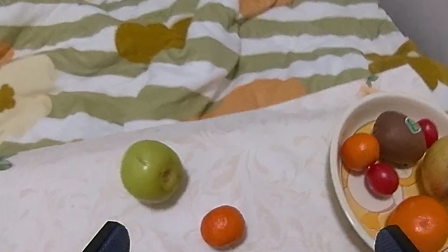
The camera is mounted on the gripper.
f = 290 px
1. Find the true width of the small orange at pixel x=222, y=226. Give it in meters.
0.035 m.
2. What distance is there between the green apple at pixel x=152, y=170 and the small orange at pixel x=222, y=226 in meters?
0.070 m.
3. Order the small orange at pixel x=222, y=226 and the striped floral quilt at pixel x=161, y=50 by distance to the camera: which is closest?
The small orange.
